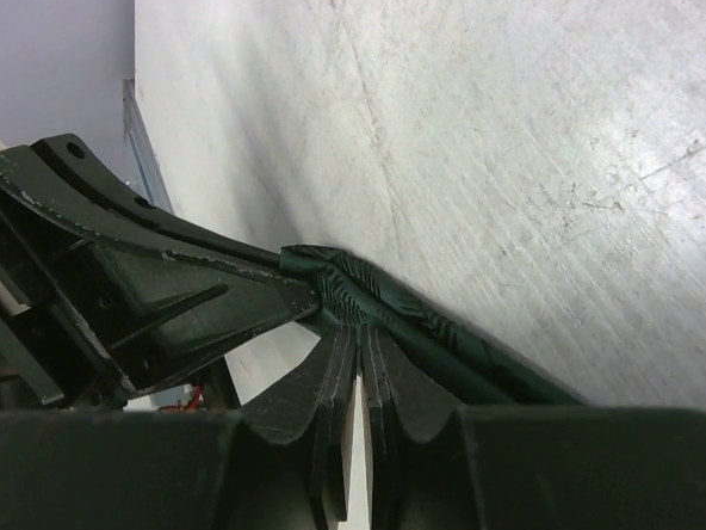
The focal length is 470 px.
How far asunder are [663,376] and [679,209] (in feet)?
0.102

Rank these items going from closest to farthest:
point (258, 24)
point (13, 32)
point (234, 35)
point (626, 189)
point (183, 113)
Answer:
point (626, 189) < point (258, 24) < point (234, 35) < point (183, 113) < point (13, 32)

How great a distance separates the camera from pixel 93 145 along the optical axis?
1.815 feet

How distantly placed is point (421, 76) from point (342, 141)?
4.5 cm

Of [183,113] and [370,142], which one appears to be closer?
[370,142]

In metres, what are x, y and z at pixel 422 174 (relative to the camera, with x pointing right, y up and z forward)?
(0.020, 0.026, 0.133)

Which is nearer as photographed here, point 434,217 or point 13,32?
point 434,217

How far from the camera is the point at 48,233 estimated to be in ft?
0.545

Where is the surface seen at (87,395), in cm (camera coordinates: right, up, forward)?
(-9.8, -4.8, 17.3)

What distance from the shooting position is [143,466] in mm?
31

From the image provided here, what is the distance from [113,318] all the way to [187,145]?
7.70 inches

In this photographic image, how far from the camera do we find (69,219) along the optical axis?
159mm

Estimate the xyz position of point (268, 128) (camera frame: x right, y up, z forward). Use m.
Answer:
(-0.039, 0.063, 0.216)

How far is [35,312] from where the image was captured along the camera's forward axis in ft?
0.551

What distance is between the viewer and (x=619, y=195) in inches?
3.46

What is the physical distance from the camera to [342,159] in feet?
0.551

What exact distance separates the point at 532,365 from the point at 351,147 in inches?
3.66

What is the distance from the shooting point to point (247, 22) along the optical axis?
21.6 centimetres

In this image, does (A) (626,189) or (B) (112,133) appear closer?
(A) (626,189)

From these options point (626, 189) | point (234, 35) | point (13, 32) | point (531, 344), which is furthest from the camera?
point (13, 32)

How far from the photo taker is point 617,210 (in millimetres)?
89

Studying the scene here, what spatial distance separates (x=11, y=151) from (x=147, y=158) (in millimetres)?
343

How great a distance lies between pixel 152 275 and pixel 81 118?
438 millimetres
